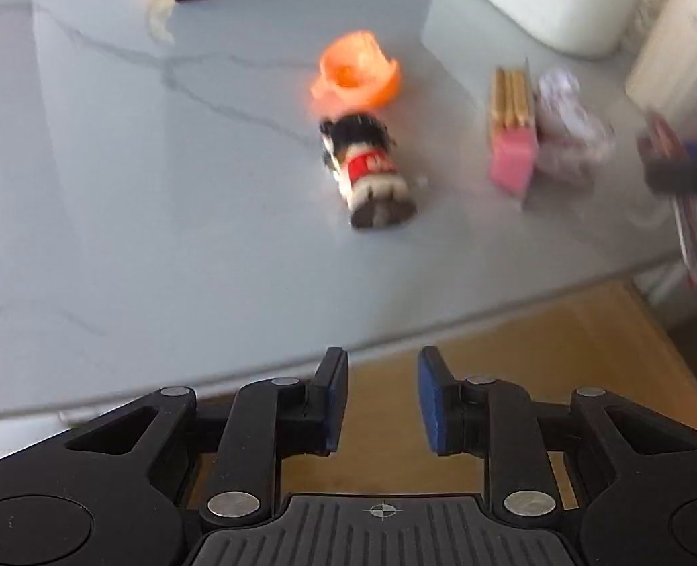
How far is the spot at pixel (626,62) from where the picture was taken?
496 millimetres

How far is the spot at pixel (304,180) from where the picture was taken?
257 millimetres

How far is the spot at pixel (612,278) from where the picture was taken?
267 millimetres

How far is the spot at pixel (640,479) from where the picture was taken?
61 millimetres

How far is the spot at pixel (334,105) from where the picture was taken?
297 millimetres

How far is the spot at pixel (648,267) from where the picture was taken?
282 millimetres

